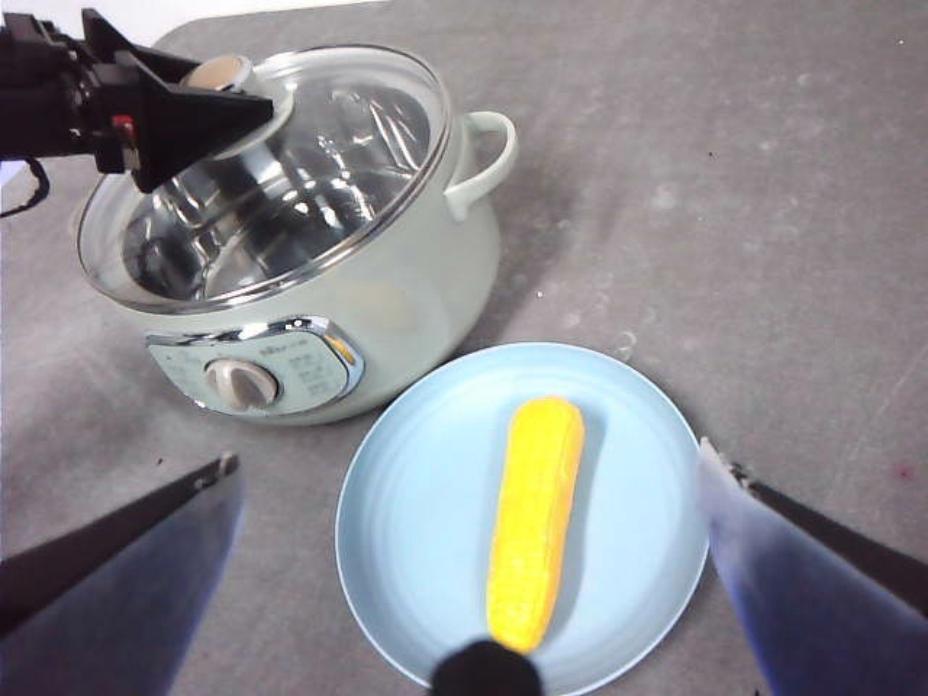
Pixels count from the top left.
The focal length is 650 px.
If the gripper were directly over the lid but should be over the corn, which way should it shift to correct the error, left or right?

right

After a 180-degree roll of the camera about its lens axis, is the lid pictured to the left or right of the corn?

right

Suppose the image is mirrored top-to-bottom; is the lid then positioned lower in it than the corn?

yes

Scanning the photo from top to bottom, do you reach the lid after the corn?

no

